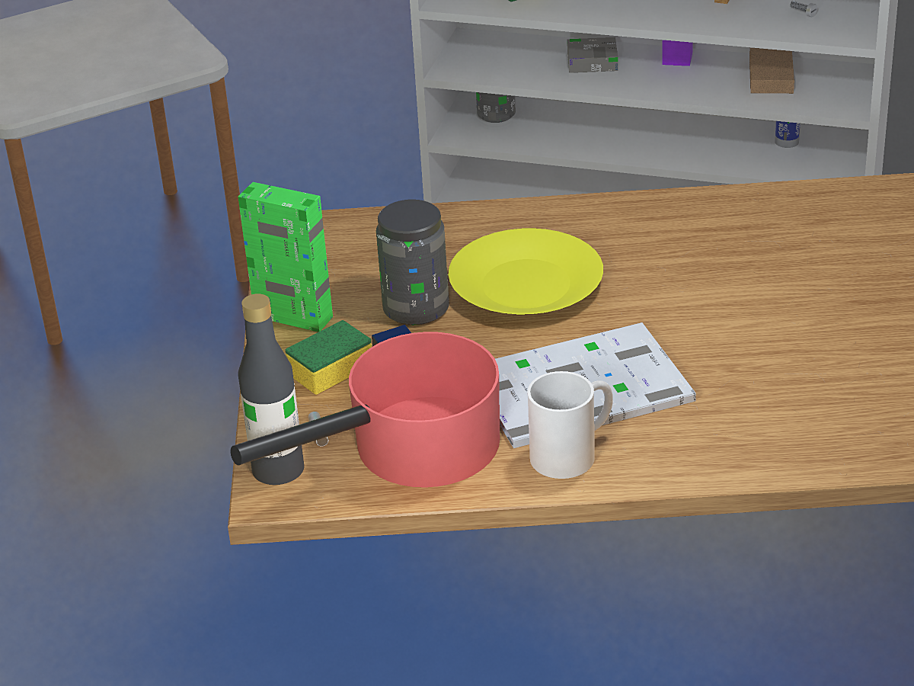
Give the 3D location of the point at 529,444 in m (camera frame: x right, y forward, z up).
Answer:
(0.082, 2.159, -0.115)

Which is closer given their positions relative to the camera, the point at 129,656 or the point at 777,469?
the point at 777,469

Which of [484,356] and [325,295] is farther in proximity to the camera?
[325,295]

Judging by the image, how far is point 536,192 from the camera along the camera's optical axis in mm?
3583

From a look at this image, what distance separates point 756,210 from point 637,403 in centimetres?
47.1

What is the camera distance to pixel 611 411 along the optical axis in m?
2.222

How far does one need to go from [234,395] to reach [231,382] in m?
0.040

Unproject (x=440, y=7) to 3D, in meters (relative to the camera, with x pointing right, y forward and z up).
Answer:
(-0.029, 3.331, 0.584)

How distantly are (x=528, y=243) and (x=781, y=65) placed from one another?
3.271ft

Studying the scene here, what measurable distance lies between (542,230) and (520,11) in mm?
888

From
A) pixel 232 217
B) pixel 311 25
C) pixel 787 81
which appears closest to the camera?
pixel 787 81

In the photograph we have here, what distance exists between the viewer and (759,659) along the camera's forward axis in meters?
2.782

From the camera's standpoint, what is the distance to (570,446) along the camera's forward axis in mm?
2121

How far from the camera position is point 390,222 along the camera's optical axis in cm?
234.1

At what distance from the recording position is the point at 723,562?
295.4 cm

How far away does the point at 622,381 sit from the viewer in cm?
226.9

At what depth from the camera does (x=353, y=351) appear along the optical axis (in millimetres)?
2304
